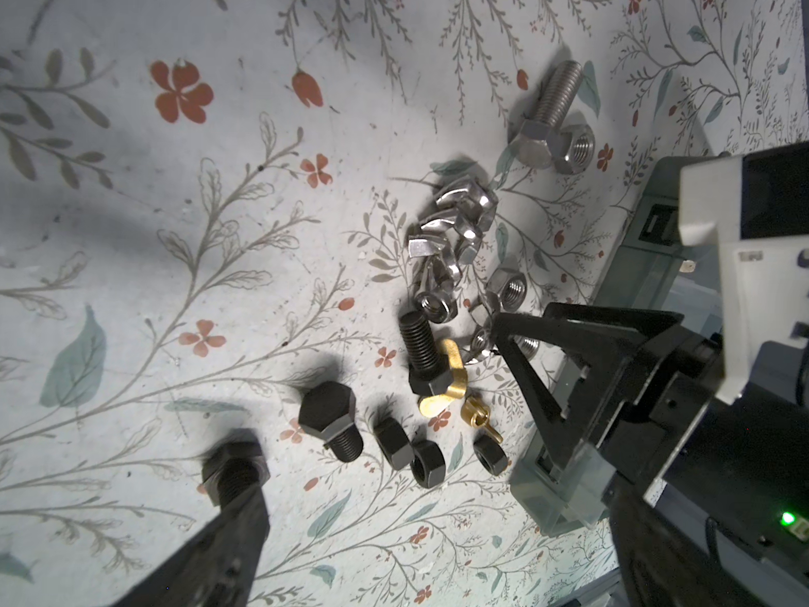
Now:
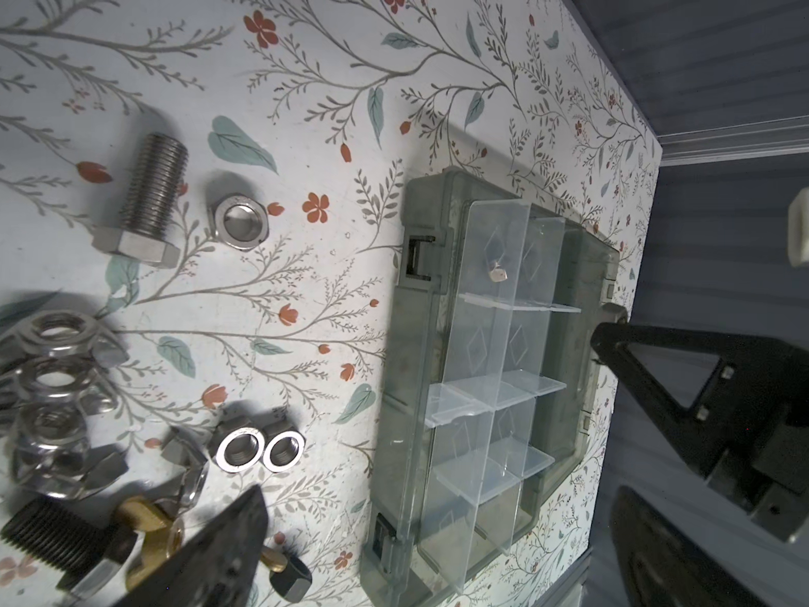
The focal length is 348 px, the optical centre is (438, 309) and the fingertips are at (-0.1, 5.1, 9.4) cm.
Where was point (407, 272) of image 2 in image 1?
[640, 235]
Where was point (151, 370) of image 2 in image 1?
[487, 246]
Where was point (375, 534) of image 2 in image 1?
[538, 453]
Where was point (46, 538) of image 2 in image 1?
[423, 340]
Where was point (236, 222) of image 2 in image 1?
[574, 148]
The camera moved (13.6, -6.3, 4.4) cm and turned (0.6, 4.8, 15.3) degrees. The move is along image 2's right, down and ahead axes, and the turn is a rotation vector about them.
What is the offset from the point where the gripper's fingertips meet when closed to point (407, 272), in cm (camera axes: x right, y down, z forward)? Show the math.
In image 1: (640, 235)
Lens distortion: small
With the camera's turn undone = (640, 235) rotated by (-0.6, -4.8, -15.3) degrees = (578, 197)
Parallax in x = 578 - 407 = 171 px
Pixels from centre = 578 - 438 = 140 px
Depth = (focal length * move right - pixels from centre * move ahead) / parallax = (348 * 13.6 - 140 * 4.4) / 171 = (4732.8 - 616) / 171 = 4116.8 / 171 = 24.1 cm
Right of the camera ~ -2.1 cm
Down from the camera ~ -2.4 cm
Offset = (right, down, depth) - fingertips = (-2.1, -2.4, 24.1) - (-0.1, 5.1, 9.4) = (-2.0, -7.5, 14.7) cm
Would closing now pinch that exact spot? no
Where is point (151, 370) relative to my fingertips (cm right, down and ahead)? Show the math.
In image 1: (487, 246)
Lens distortion: small
With the camera's turn undone = (487, 246) rotated by (-0.6, -4.8, -15.3) degrees = (440, 243)
Parallax in x = 440 - 151 = 289 px
Pixels from centre = 440 - 438 = 2 px
Depth = (focal length * move right - pixels from centre * move ahead) / parallax = (348 * 13.6 - 2 * 4.4) / 289 = (4732.8 - 8.8) / 289 = 4724 / 289 = 16.3 cm
Right of the camera ~ -13.5 cm
Down from the camera ~ 2.7 cm
Offset = (right, down, depth) - fingertips = (-13.5, 2.7, 16.3) - (-0.1, 5.1, 9.4) = (-13.4, -2.4, 6.9) cm
Would closing now pinch that exact spot? no
